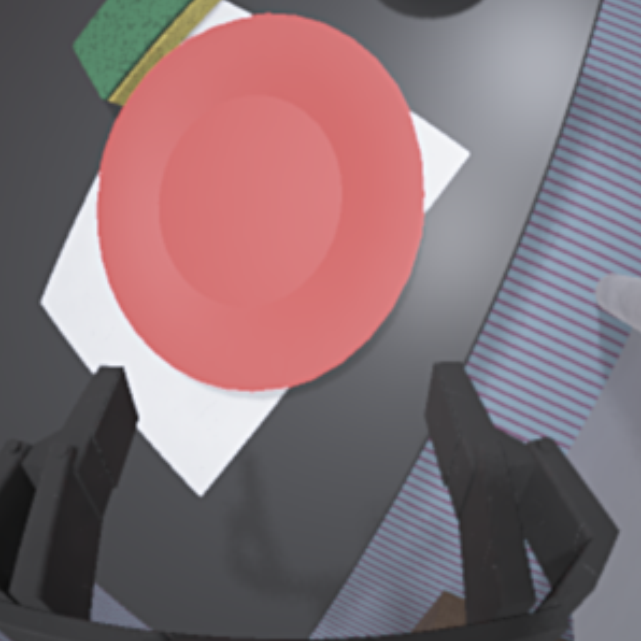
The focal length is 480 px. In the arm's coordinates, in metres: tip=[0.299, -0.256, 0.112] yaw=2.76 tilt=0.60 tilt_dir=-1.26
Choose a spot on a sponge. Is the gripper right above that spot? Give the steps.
Sponge: pixel (147, 20)
Going straight down, the gripper lands at: (381, 333)
Offset right in the image ≈ -0.147 m
Offset up in the image ≈ 0.205 m
Image right, in the arm's axes = (cos(yaw), sin(yaw)) = (cos(2.76), sin(2.76)) = (-0.928, 0.372)
Image up, in the arm's axes = (-sin(yaw), cos(yaw)) = (-0.372, -0.928)
Move = offset right * image right + offset up * image up = -0.147 * (-0.928, 0.372) + 0.205 * (-0.372, -0.928) = (0.060, -0.245) m
Goal = tip + move = (0.299, -0.256) + (0.060, -0.245) = (0.359, -0.501) m
Distance to move = sqrt(0.060^2 + (-0.245)^2) = 0.252 m
Lined up (within 0.02 m)? 0.252 >= 0.02, so no
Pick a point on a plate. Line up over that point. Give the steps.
Plate: pixel (261, 203)
Going straight down, the gripper lands at: (381, 333)
Offset right in the image ≈ -0.069 m
Offset up in the image ≈ 0.073 m
Image right, in the arm's axes = (cos(yaw), sin(yaw)) = (cos(2.76), sin(2.76)) = (-0.928, 0.372)
Image up, in the arm's axes = (-sin(yaw), cos(yaw)) = (-0.372, -0.928)
Move = offset right * image right + offset up * image up = -0.069 * (-0.928, 0.372) + 0.073 * (-0.372, -0.928) = (0.037, -0.093) m
Goal = tip + move = (0.299, -0.256) + (0.037, -0.093) = (0.336, -0.349) m
Distance to move = sqrt(0.037^2 + (-0.093)^2) = 0.100 m
Already lined up (within 0.02 m)? 0.100 >= 0.02, so no
